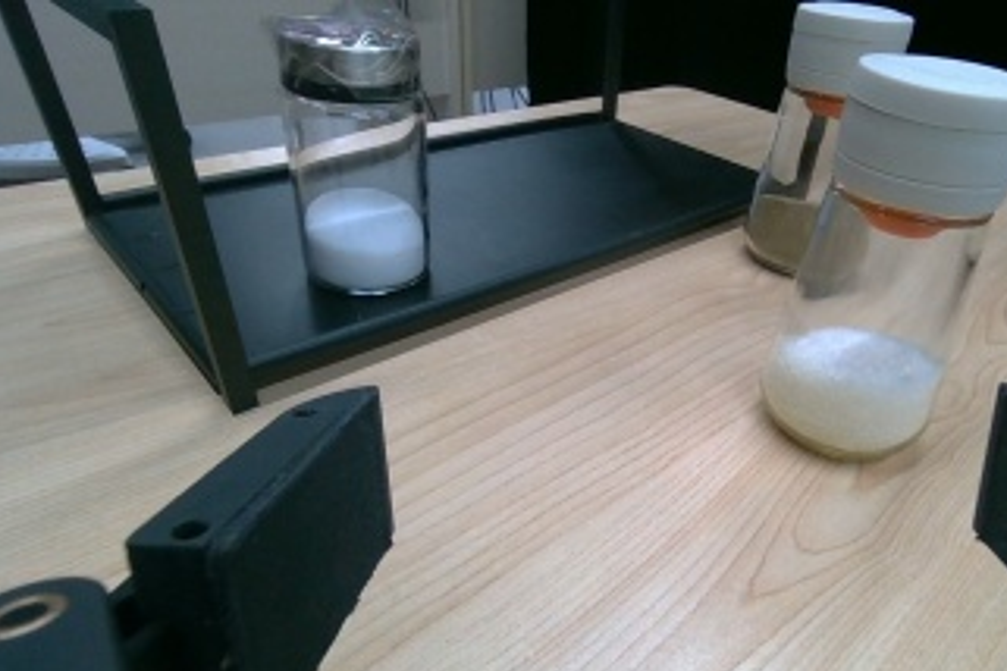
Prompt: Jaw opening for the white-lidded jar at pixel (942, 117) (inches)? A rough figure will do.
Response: 2

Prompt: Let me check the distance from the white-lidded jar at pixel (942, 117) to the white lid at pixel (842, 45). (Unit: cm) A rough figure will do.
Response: 16

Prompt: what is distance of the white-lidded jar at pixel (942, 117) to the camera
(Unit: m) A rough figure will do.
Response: 0.19

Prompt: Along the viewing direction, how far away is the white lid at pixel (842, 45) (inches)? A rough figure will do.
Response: 13

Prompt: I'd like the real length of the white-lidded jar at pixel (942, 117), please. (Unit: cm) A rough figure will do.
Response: 14

